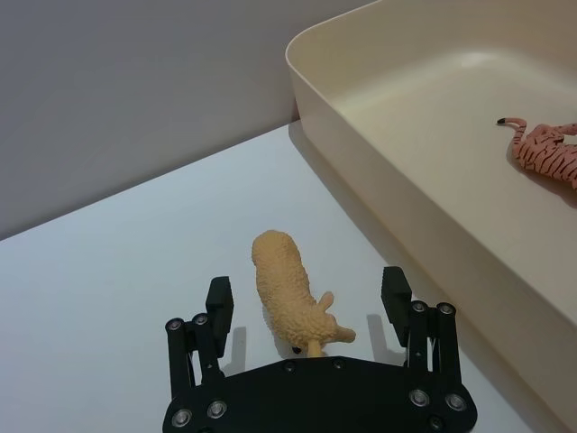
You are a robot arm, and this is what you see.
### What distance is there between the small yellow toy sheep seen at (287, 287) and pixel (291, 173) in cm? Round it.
15

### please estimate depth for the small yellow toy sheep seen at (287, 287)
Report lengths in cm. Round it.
17

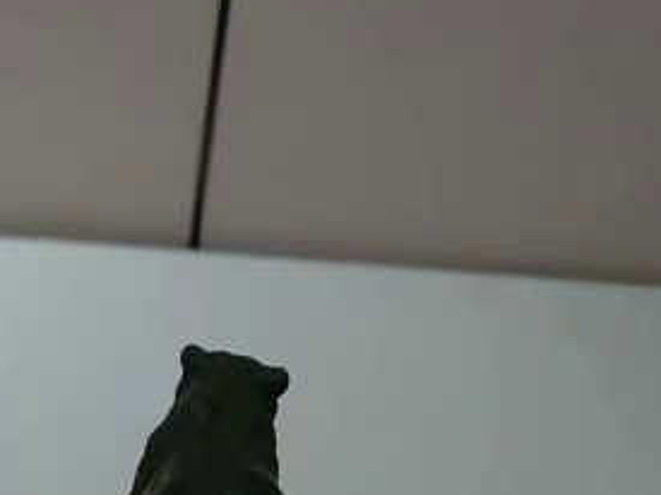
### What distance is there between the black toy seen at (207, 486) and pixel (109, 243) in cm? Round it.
23

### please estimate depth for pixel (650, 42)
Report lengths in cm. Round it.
36

